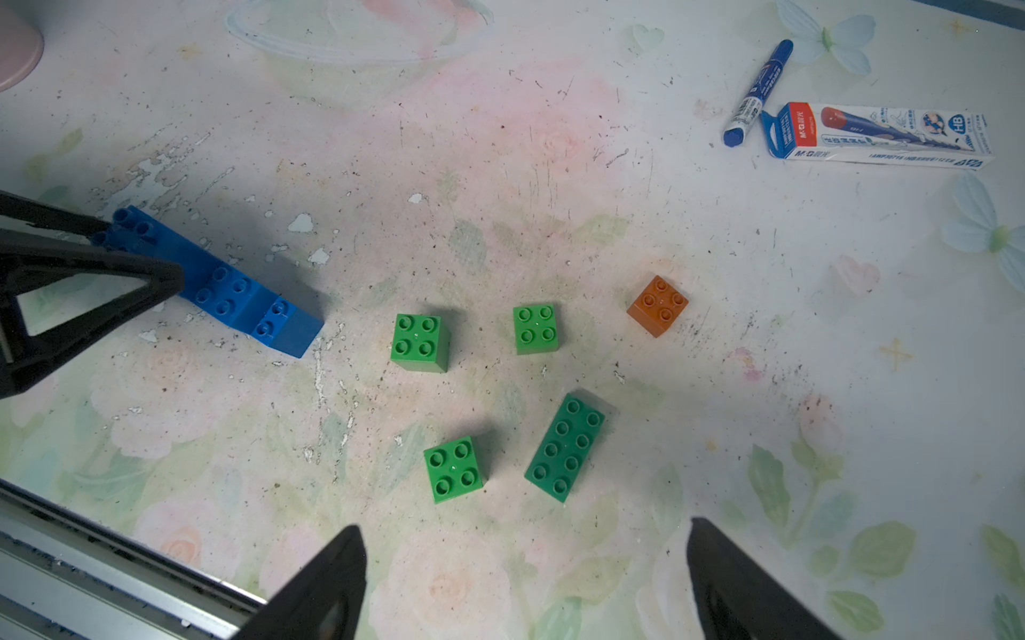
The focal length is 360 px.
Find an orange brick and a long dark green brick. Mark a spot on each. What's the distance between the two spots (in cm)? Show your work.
Orange brick: at (657, 305), depth: about 27.7 cm
Long dark green brick: at (567, 446), depth: about 25.1 cm
Offset across the image: about 11.9 cm
Depth offset = 27.7 - 25.1 = 2.6 cm
Total distance = sqrt(offset across the image^2 + depth offset^2) = sqrt(11.9^2 + 2.6^2) = 12.2 cm
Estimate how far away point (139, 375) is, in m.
0.282
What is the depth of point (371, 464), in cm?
26.6
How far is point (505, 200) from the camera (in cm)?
32.4
